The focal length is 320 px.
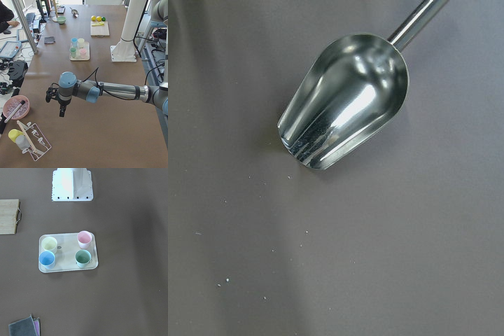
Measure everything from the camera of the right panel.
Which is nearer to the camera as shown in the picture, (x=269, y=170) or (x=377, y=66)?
(x=377, y=66)

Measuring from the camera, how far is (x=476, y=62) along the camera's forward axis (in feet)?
1.186

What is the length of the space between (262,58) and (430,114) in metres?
0.195

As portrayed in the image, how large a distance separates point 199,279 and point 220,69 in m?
0.236

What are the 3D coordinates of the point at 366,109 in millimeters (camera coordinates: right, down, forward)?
(31, -60, 332)

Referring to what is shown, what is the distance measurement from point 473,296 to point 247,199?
0.265m

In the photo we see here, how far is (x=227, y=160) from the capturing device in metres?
0.354

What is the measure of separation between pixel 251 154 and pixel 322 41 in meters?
0.149

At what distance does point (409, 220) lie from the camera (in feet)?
1.170

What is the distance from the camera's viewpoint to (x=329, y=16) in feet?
1.181

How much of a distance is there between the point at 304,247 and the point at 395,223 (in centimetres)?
10.2

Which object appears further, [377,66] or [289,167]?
[289,167]

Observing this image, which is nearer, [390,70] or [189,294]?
[390,70]

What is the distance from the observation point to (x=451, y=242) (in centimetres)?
35.7

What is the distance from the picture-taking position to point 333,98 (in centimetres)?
33.0

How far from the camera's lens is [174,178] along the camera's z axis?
352 millimetres

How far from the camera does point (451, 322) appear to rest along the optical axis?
0.355 m

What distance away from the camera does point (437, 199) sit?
35.8 cm

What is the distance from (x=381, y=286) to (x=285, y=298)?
106 millimetres

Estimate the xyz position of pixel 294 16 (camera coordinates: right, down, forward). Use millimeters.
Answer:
(-46, -170, 359)

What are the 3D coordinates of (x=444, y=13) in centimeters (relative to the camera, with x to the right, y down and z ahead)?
(11.8, -17.0, 36.2)
